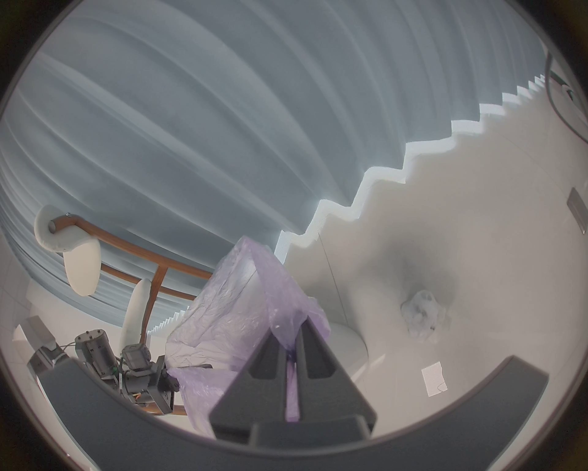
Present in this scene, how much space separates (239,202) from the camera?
469 millimetres

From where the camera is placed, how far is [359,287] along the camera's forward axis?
0.39 meters

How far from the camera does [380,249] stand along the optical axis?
0.40 metres

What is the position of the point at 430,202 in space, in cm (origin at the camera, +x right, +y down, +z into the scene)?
(39.3, -9.7, 36.0)

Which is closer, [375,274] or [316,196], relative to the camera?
[375,274]

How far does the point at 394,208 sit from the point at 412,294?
0.827ft

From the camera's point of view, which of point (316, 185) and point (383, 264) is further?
point (316, 185)

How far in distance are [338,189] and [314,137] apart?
7.02 inches

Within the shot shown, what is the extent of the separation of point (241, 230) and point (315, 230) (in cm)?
26.5

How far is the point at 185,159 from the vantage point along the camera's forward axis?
33.0 cm

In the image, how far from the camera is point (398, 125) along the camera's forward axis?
0.35 meters

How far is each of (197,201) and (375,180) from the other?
0.59 metres

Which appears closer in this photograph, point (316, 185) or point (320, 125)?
point (320, 125)

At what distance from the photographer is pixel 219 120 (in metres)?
0.29

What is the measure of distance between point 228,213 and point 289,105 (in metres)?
0.35

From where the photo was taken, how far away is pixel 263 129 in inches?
13.10

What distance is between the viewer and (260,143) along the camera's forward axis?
36.2 cm

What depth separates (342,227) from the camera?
50.6 centimetres

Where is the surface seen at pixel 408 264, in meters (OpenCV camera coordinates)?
(0.288, 0.070, 0.339)

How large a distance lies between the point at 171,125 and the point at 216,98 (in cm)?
12.3

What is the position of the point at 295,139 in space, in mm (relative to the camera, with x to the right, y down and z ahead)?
(6, -240, 359)
